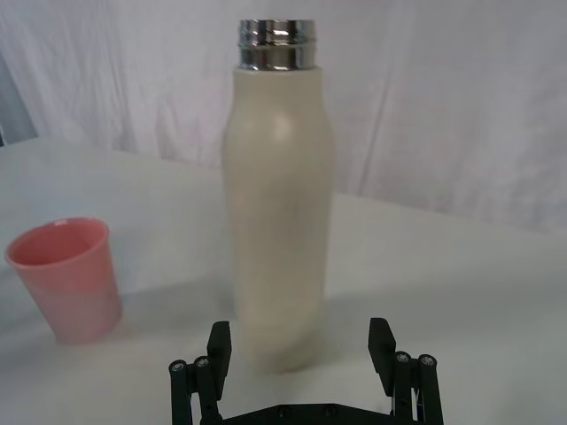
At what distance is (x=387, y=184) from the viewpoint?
54.6cm

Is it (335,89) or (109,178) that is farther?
(109,178)

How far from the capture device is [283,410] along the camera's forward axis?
12.6 centimetres

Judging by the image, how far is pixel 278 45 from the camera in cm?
16.3

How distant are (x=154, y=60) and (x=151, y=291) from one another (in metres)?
0.494

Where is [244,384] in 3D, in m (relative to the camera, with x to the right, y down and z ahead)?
(-0.029, 0.118, 0.245)

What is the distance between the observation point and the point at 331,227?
1.446 ft

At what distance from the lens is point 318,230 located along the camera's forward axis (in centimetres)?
20.3

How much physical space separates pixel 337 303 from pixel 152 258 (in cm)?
20.6

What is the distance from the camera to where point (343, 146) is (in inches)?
21.61

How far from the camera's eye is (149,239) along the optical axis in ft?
1.365

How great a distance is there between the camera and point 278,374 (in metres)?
0.251

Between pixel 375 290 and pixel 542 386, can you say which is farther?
pixel 375 290

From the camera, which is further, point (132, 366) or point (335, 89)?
point (335, 89)

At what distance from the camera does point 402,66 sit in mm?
466

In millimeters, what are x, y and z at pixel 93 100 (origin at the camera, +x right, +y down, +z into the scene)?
(-423, -258, 758)

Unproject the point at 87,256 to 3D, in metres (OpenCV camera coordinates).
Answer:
(-0.140, 0.027, 0.243)

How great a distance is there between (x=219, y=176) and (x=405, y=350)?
42.0cm

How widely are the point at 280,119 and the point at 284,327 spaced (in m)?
0.132

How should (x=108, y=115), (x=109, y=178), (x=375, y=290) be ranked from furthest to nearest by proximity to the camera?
(x=108, y=115) → (x=109, y=178) → (x=375, y=290)

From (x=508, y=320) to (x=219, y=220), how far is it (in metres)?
0.334

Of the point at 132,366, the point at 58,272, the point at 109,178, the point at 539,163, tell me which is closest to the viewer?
the point at 58,272

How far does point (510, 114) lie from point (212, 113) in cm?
47.1
